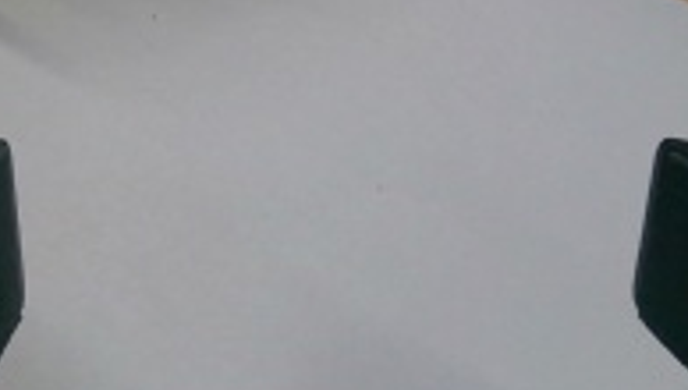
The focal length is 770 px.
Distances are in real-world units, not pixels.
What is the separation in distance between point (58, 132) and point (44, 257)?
0.042 m

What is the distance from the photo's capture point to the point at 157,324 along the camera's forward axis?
0.516 feet

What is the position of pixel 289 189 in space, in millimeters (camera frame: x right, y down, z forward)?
(-15, -2, 200)

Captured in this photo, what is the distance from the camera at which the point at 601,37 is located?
33.0 cm

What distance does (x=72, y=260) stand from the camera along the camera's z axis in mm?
162

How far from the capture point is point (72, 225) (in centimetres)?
16.9

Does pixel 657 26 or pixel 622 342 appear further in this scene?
pixel 657 26

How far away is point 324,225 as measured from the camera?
0.194 meters

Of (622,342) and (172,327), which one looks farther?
(622,342)

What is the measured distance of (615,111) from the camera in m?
0.283

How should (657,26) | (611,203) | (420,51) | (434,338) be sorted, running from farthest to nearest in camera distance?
(657,26) > (420,51) > (611,203) > (434,338)

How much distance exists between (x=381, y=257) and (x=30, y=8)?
0.132 metres

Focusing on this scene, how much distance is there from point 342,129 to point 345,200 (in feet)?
0.100

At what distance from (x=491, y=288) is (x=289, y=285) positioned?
0.052 meters

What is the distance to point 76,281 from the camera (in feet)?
0.518

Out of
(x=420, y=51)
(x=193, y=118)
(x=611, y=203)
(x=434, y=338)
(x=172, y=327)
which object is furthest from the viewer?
(x=420, y=51)

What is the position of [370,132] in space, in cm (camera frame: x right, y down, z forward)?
(0.7, -1.9, 23.0)

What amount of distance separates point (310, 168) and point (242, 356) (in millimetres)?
65

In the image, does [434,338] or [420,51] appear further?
[420,51]

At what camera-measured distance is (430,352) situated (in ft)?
0.573

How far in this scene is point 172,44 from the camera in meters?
0.233

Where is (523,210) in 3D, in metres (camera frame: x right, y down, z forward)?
(0.049, 0.004, 0.224)

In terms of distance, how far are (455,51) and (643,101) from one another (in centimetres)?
7.3
